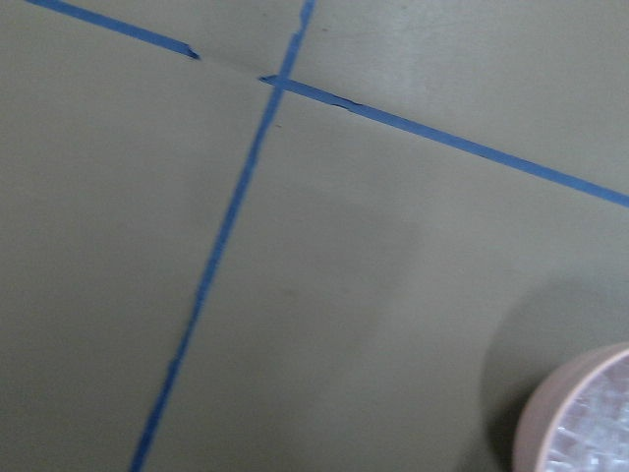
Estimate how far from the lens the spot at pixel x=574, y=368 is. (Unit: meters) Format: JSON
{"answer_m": 0.330}
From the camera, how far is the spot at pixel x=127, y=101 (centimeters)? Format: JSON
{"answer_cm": 38.7}
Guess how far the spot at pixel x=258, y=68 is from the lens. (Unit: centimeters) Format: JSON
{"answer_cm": 39.5}
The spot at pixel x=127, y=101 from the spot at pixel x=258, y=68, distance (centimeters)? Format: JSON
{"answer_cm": 11.6}
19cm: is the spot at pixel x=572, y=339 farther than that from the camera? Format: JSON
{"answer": true}
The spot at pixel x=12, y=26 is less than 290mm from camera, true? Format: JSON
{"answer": false}
